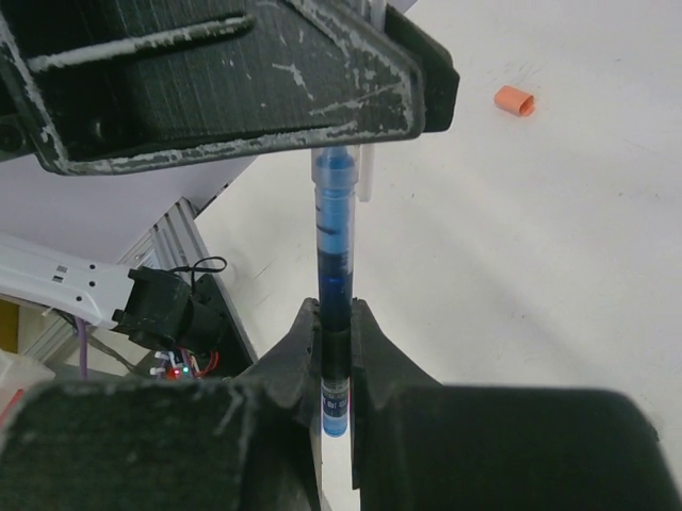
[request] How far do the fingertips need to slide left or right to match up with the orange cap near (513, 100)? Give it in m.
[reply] Right 0.192 m
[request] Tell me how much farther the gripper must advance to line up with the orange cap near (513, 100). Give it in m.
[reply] 0.351 m
